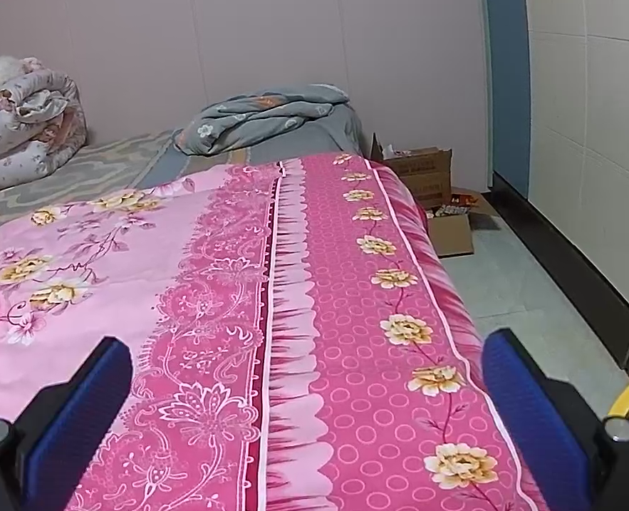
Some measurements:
I'd like the distance from the camera to the spot at pixel (218, 146).
=> The distance from the camera to the spot at pixel (218, 146) comes out to 125.7 centimetres.
What's the straight distance from the spot at pixel (429, 280) over to the spot at pixel (244, 229)?
=> distance from the spot at pixel (429, 280) to the spot at pixel (244, 229) is roughly 28.6 centimetres
Range to the spot at pixel (335, 499)?
=> The estimated depth of the spot at pixel (335, 499) from the camera is 25.4 centimetres.
How far is the spot at pixel (335, 499) located from the spot at pixel (492, 19)?
=> Straight-line distance, the spot at pixel (335, 499) to the spot at pixel (492, 19): 178.2 centimetres.
Could you figure out which of the spot at pixel (492, 19) and the spot at pixel (458, 480) is farther away?
=> Depth comparison of the spot at pixel (492, 19) and the spot at pixel (458, 480): the farther is the spot at pixel (492, 19).
Which one's further back, the spot at pixel (429, 280) or the spot at pixel (556, 192)?
=> Out of the spot at pixel (429, 280) and the spot at pixel (556, 192), the one further from the camera is the spot at pixel (556, 192).
Depth to the spot at pixel (244, 229), please.
=> Along the camera's viewing axis, the spot at pixel (244, 229) is 65.0 centimetres out.
